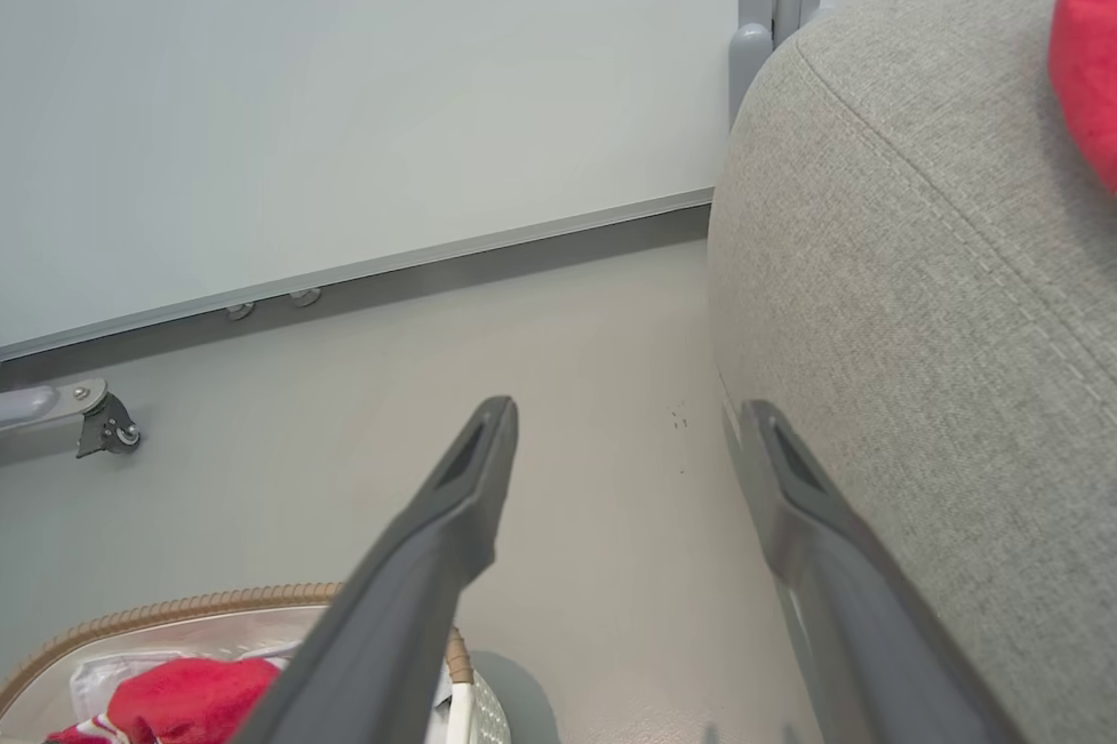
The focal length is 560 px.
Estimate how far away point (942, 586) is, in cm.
15.5
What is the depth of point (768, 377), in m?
0.26
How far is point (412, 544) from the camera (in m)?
0.08
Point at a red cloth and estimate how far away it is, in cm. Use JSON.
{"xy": [178, 709], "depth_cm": 29.5}
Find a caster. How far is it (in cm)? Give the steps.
Position in the image: (108, 429)
Edges: (105, 394), (109, 451)
Apparent size = √((109 − 105)² + (451 − 394)²) = 57 px
True size ≈ 6.6 cm
Depth = focal length × true size / apparent size = 560 × 6.6 / 57 = 64.8 cm
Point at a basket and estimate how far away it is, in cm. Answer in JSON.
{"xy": [220, 625], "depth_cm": 33.2}
